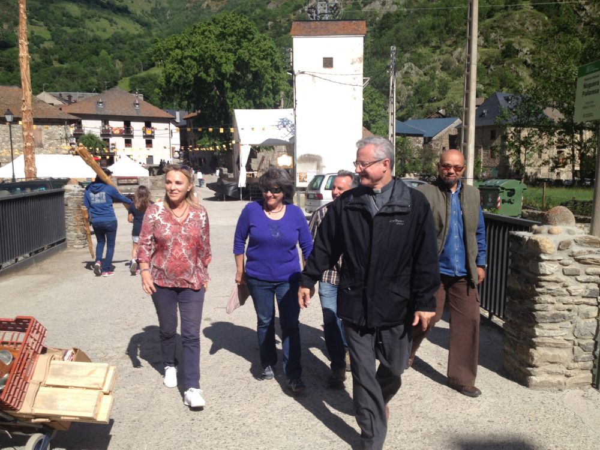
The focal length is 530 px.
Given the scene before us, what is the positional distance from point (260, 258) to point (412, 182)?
14.4m

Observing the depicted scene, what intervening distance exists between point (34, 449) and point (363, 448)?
1.98 meters

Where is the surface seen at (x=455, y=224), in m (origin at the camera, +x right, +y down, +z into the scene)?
(1.23, 0.00, 4.22)

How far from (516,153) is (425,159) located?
31.0m

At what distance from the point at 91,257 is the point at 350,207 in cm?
938

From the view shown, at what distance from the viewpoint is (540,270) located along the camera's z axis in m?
4.13

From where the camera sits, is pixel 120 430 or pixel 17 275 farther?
pixel 17 275

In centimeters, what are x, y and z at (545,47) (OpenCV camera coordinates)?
(969, -703, 2112)

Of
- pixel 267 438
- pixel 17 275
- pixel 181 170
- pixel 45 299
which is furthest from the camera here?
pixel 17 275

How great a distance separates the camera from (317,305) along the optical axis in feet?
23.7

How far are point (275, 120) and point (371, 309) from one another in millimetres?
26840

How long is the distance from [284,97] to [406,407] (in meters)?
57.1

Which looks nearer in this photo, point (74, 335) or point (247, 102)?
point (74, 335)

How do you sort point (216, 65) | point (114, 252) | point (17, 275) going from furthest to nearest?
point (216, 65) > point (114, 252) > point (17, 275)

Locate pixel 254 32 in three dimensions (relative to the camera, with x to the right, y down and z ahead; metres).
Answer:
(-4.66, -19.58, 54.25)

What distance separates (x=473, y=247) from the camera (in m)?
4.23

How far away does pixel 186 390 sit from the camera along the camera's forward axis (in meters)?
4.11

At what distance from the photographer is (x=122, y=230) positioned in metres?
17.0

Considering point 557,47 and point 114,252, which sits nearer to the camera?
point 114,252

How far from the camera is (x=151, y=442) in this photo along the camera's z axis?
11.7ft

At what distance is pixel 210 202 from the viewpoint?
27.9 meters

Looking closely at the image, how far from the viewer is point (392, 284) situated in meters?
3.23

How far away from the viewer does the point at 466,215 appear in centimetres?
421
